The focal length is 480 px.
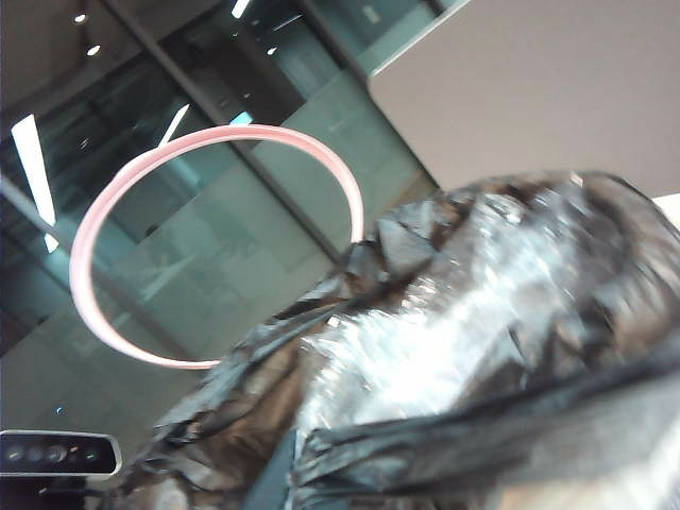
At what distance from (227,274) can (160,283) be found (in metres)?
0.371

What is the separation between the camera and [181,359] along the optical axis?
269.9 cm

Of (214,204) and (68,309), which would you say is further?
(214,204)

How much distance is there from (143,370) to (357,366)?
8.694 ft

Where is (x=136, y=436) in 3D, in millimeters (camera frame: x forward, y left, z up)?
(2532, 1092, -952)

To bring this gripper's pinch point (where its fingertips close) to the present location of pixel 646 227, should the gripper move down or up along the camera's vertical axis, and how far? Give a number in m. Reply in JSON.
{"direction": "up", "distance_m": 0.046}

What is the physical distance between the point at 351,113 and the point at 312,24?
63.4 centimetres

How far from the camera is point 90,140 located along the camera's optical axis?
2704 mm

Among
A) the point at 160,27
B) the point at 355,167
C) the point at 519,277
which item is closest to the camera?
the point at 519,277

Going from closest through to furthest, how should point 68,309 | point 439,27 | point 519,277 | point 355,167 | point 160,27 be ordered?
point 519,277 → point 439,27 → point 68,309 → point 160,27 → point 355,167

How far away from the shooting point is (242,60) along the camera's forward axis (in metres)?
3.074

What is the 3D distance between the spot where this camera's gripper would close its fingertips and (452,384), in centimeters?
11.5

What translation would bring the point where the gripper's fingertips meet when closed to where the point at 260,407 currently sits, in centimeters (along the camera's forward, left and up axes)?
(17.2, 3.8, -4.8)

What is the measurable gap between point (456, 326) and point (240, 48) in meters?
3.238

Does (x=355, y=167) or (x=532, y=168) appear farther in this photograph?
(x=355, y=167)

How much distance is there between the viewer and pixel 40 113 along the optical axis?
260.2 cm

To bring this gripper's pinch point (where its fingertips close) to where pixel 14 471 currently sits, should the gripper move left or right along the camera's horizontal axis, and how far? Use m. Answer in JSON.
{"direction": "left", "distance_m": 0.173}

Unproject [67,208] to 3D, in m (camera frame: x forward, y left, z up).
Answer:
(2.598, 1.490, 0.239)

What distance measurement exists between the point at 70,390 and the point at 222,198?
1.287m

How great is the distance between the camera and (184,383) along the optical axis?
8.799 feet

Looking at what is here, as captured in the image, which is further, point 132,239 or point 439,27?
point 132,239

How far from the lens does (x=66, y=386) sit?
240.3 cm

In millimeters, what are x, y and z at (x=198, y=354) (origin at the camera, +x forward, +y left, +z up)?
(2741, 838, -571)

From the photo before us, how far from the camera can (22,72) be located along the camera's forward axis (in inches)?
101.24

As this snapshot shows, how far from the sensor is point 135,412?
2.539 meters

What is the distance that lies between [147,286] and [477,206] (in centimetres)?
267.6

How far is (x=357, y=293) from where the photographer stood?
0.300 metres
